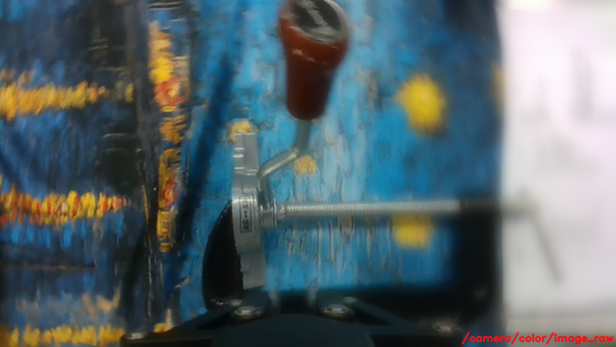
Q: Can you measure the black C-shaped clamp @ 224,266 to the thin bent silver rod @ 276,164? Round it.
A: 0.15m
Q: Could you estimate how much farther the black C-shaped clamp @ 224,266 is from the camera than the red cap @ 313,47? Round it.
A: 0.21m
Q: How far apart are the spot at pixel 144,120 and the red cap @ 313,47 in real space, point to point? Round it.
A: 0.27m
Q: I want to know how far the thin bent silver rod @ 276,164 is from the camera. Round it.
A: 0.37m
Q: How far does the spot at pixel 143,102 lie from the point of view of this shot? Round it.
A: 0.47m
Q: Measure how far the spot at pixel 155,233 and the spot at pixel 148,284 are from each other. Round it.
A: 0.05m
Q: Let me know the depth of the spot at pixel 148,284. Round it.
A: 0.47m
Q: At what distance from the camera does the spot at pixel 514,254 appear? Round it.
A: 0.51m
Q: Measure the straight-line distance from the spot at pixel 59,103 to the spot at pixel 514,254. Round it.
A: 0.49m
